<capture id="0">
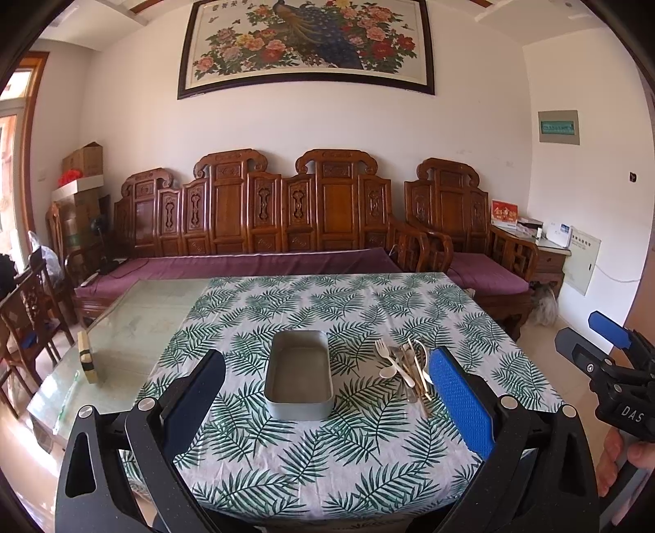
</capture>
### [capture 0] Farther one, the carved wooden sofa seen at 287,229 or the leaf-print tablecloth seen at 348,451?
The carved wooden sofa is further away.

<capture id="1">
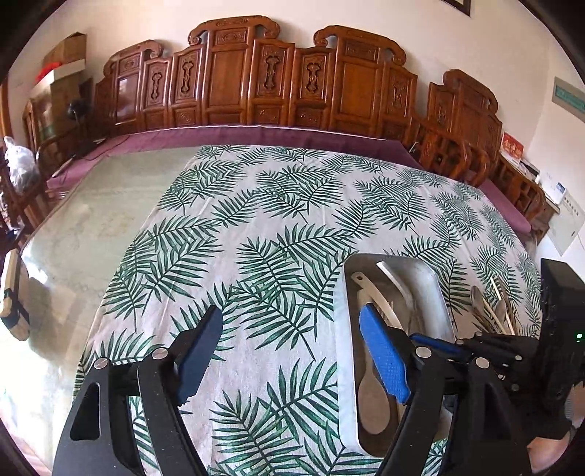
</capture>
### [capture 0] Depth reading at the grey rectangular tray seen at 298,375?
0.507 meters, roughly.

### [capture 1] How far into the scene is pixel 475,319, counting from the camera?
0.248 meters.

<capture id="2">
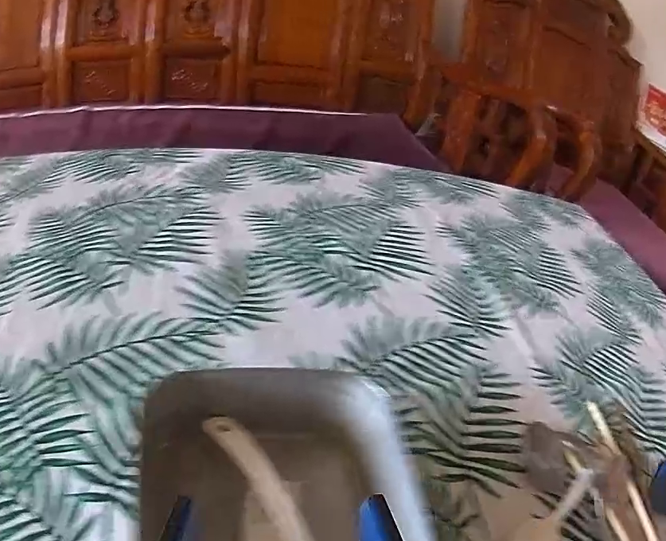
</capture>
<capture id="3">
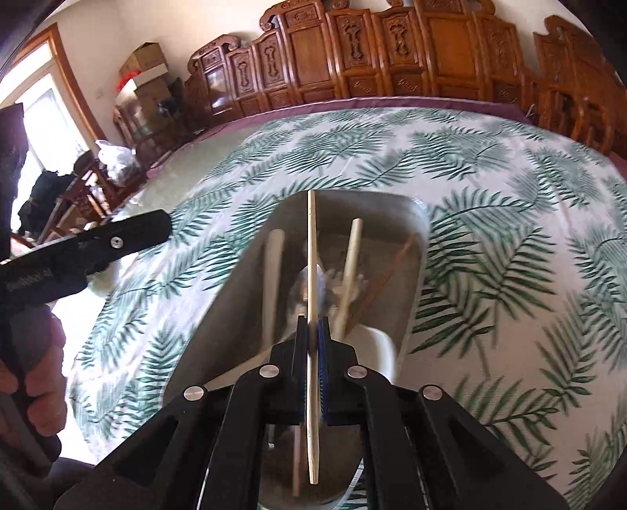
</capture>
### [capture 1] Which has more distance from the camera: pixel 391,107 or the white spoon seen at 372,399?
Pixel 391,107 sits farther back.

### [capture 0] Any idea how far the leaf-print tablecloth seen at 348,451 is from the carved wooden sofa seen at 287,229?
Just about 1.373 meters.

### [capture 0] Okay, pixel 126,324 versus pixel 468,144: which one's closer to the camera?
Pixel 126,324 is the nearer one.

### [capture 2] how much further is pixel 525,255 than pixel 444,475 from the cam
by 0.274 meters

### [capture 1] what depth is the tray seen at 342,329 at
About 0.204 meters.

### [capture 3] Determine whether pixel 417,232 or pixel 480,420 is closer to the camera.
Pixel 480,420 is closer.

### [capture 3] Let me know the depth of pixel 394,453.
Pixel 394,453 sits about 0.044 meters away.

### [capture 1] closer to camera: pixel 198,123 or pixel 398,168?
Pixel 398,168.

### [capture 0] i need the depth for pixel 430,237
Its depth is about 1.213 meters.

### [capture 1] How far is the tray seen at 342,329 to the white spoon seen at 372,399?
Around 0.079 meters, point to point.

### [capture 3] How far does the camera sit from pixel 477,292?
Depth: 0.156 meters.

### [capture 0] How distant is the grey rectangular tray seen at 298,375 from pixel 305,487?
My estimate is 0.252 meters.

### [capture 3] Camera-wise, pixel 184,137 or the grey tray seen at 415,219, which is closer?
The grey tray seen at 415,219 is closer.

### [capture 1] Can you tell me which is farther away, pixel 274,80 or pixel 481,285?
Pixel 274,80 is further away.

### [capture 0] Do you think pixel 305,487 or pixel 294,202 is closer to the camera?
Pixel 305,487, by the look of it.

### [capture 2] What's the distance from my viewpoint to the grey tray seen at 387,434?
I'd estimate 0.229 meters.

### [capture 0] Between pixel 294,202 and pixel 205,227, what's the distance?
It's about 0.622 meters.

